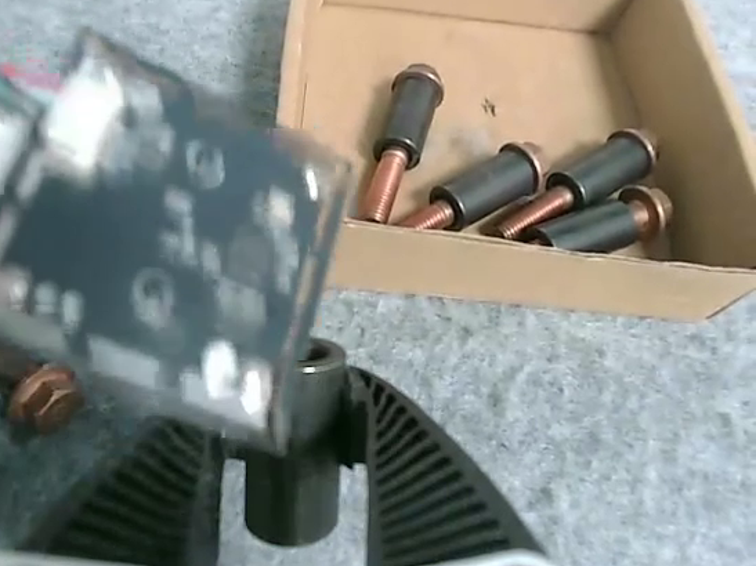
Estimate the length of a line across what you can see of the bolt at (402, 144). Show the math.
True size ≈ 1.6 cm
Edges: (380, 137), (422, 151)
Apparent size = √((422 - 380)² + (151 - 137)²) = 44 px
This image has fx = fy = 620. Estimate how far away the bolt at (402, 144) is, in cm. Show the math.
Depth = focal length × true size / apparent size = 620 × 1.6 / 44 = 22.5 cm
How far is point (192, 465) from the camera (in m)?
0.096
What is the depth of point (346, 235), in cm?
17.8
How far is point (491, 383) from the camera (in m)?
0.193
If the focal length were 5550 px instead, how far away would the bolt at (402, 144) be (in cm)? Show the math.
Depth = focal length × true size / apparent size = 5550 × 1.6 / 44 = 201.8 cm
